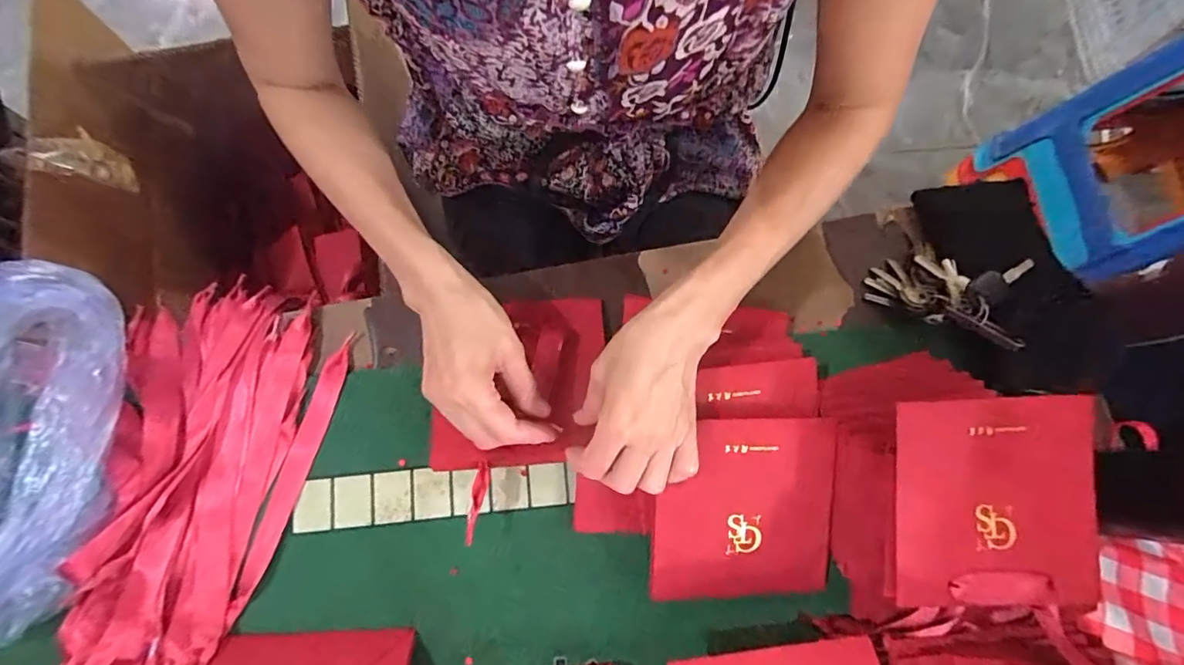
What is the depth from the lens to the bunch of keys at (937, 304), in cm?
44.6
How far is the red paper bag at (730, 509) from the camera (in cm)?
39.1
